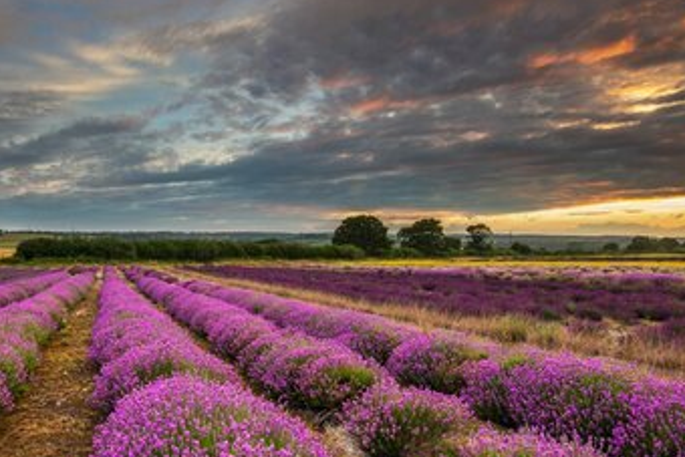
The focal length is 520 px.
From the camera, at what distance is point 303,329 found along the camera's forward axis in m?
11.7

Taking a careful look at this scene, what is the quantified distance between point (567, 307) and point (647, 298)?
3.20 metres

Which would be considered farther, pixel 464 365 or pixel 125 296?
pixel 125 296

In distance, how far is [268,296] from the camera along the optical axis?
17497 millimetres

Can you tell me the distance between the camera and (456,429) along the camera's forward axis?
212 inches

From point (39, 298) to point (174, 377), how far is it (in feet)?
46.3

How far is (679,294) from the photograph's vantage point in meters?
21.4

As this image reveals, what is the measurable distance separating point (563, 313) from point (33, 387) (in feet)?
46.5

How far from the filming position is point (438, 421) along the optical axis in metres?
5.33

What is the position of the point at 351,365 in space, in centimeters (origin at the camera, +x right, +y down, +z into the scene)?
(6, 183, 688)

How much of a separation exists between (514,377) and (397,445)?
7.29 ft

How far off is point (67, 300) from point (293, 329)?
1267cm

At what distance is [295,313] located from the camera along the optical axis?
13.3m

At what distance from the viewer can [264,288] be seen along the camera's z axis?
80.7 feet

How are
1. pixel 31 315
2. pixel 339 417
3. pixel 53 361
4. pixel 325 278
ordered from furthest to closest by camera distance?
pixel 325 278 → pixel 31 315 → pixel 53 361 → pixel 339 417

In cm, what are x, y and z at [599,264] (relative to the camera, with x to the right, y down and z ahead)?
(2014, 316, 4666)

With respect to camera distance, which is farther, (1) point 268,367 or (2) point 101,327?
(2) point 101,327

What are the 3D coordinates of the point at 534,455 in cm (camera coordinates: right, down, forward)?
(134, 166, 401)

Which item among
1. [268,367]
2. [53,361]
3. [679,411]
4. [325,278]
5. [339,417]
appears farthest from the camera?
[325,278]

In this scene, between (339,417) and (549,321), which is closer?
(339,417)

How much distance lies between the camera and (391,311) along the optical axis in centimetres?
1548

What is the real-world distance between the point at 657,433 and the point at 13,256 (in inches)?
3172

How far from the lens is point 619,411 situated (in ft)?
18.0
